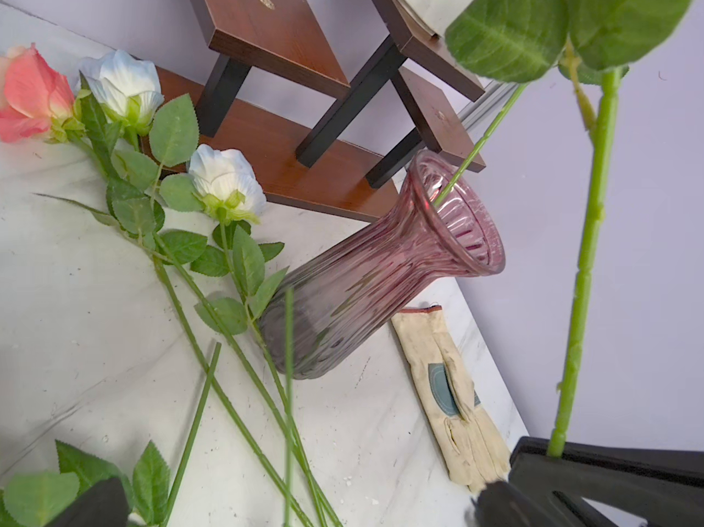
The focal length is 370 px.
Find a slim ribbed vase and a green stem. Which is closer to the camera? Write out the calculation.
Slim ribbed vase: pixel (369, 275), depth ≈ 28.5 cm
Green stem: pixel (610, 80), depth ≈ 9.1 cm
Comparison: 9.1 < 28.5
Closer: green stem
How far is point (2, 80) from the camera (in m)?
0.29
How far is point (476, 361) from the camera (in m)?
0.63
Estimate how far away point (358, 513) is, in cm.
35.5
